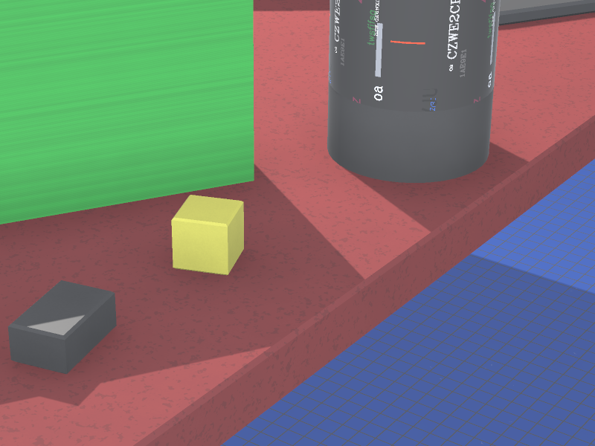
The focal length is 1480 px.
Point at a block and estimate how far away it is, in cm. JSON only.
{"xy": [207, 234], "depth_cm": 66.9}
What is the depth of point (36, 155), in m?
0.713
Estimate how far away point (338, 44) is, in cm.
76.0
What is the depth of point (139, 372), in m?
0.604
